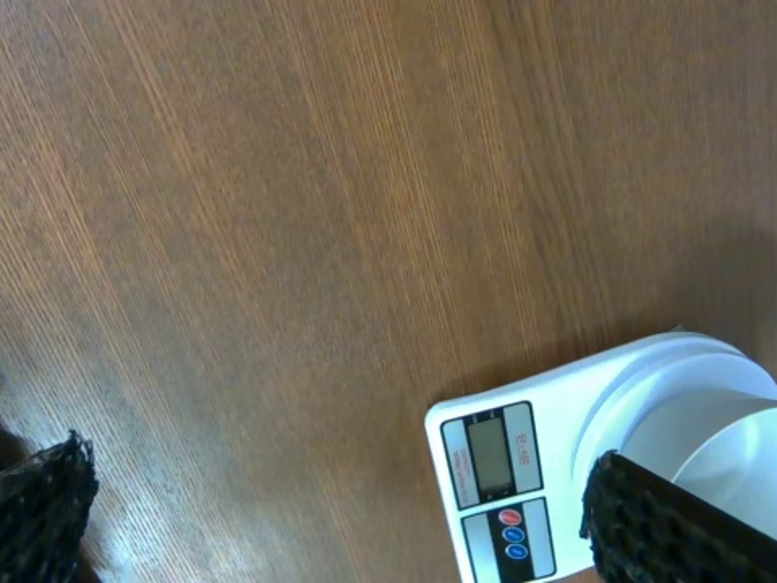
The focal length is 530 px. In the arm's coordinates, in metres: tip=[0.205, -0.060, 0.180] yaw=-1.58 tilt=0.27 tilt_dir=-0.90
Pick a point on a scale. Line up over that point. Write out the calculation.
Scale: at (518, 438)
Spot straight below the gripper: (268, 254)
Offset right in the picture: about 0.145 m
Offset up in the picture: about -0.114 m
Picture right, in the arm's axes = (cos(yaw), sin(yaw)) = (cos(-1.58), sin(-1.58)) = (-0.009, -1.000)
Picture up, in the arm's axes = (-sin(yaw), cos(yaw)) = (1.000, -0.009)
Move = offset right * picture right + offset up * picture up = 0.145 * (-0.009, -1.000) + (-0.114) * (1.000, -0.009) = (-0.115, -0.144) m
Target = tip + move = (0.205, -0.060) + (-0.115, -0.144) = (0.090, -0.204) m
Length of the move = sqrt((-0.115)^2 + (-0.144)^2) = 0.184 m
Lined up already (within 0.02 m)? 0.184 >= 0.02, so no
